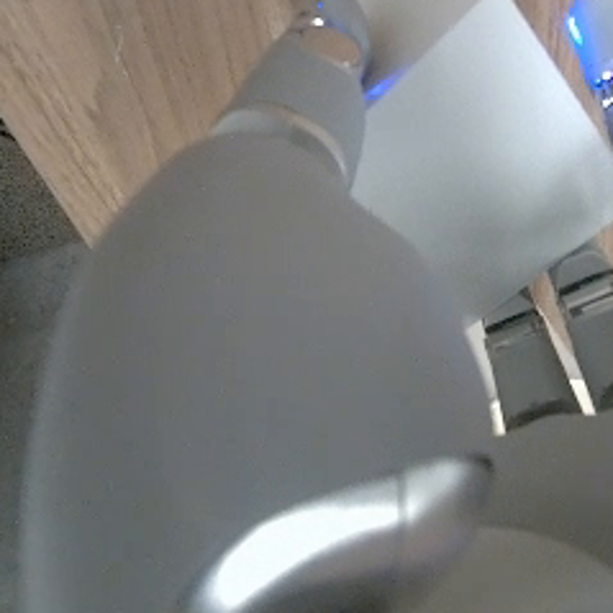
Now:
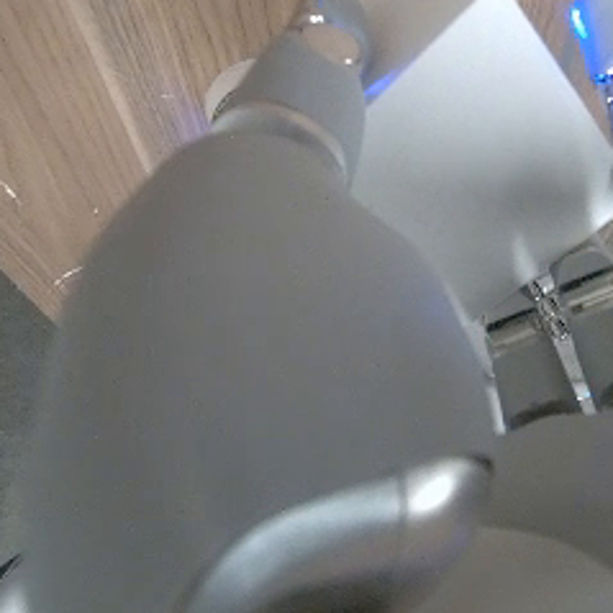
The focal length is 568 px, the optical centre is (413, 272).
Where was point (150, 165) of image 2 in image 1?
hidden
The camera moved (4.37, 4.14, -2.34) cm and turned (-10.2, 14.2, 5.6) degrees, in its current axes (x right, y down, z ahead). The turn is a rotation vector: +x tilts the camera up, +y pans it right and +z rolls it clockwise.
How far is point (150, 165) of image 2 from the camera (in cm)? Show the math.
Match in image 1: hidden, so can't triangulate
Depth by eye ~ 37.1 cm
